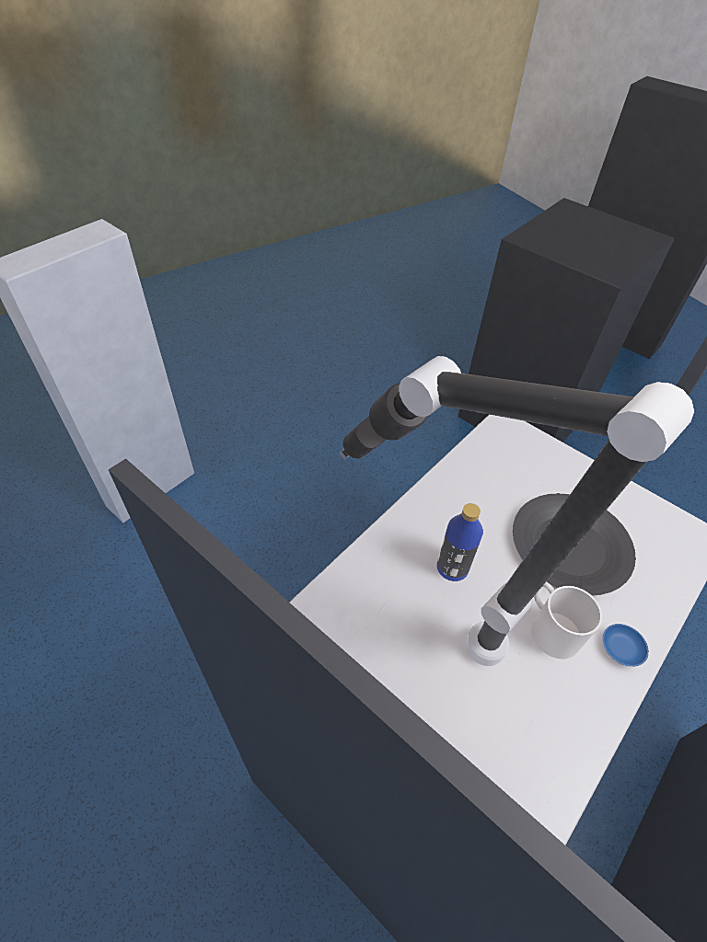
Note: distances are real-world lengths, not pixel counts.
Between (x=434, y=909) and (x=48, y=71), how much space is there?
3.125 metres

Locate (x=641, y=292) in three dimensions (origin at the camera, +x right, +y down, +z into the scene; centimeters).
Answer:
(102.8, -64.0, 201.9)

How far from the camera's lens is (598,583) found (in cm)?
108.9

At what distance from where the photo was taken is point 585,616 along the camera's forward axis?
3.297 ft

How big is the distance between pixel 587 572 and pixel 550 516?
0.462 feet

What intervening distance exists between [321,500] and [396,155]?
2.517 metres

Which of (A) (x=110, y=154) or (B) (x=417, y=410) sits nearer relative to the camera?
(B) (x=417, y=410)

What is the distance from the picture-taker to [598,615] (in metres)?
0.956

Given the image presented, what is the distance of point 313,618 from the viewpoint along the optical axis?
1.036m

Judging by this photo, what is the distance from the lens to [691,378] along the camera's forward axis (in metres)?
2.055

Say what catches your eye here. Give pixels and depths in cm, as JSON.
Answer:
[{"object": "bottle", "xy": [460, 544], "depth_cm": 99.7}]

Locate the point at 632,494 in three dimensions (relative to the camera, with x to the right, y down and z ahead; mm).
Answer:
(619, 52, 1251)

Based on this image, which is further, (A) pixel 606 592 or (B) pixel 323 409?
(B) pixel 323 409

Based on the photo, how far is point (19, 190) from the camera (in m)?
2.616

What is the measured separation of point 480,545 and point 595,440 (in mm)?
1607

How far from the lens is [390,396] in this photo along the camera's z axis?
75.6 cm

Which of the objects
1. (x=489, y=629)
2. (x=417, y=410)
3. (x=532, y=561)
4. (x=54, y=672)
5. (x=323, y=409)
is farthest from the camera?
(x=323, y=409)

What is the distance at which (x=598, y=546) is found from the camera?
1.154 m
